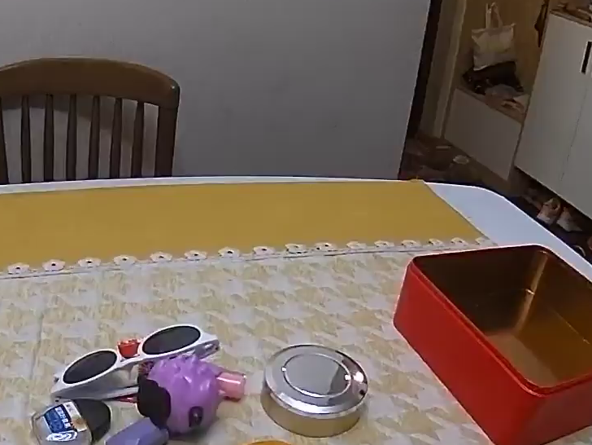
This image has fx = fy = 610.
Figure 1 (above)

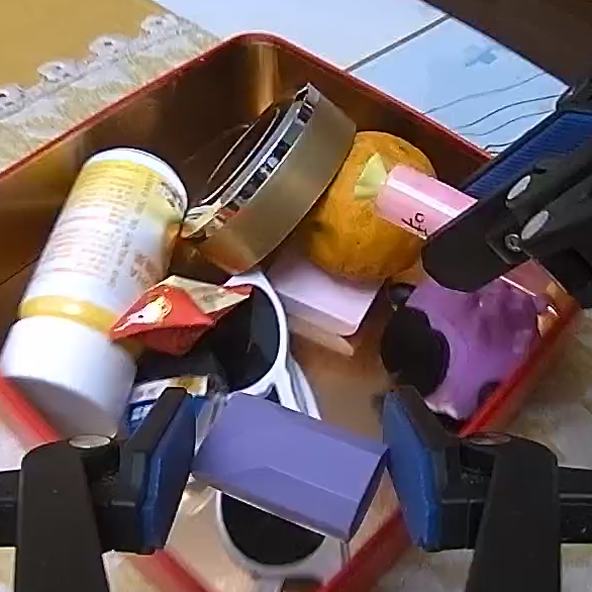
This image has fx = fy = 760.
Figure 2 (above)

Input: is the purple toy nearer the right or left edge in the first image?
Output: left
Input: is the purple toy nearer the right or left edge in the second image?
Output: right
